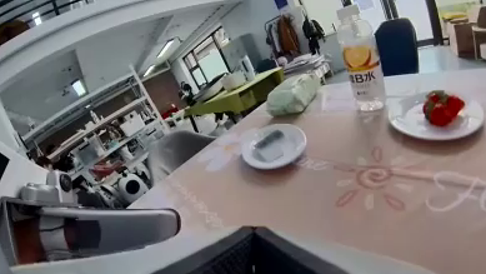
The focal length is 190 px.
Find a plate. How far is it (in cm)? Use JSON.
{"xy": [294, 144], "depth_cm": 34.1}
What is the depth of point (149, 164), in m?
0.760
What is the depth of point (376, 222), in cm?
15.6
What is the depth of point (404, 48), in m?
1.010
